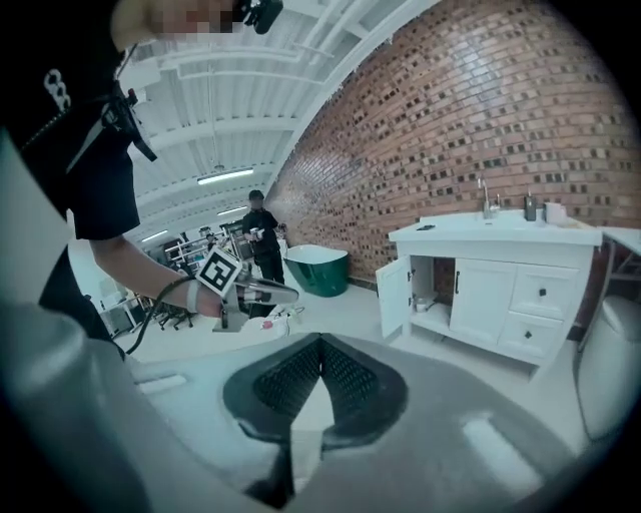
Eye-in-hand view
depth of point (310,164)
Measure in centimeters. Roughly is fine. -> About 209 cm
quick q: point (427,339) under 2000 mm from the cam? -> Yes
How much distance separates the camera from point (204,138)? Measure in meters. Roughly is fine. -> About 1.71 m
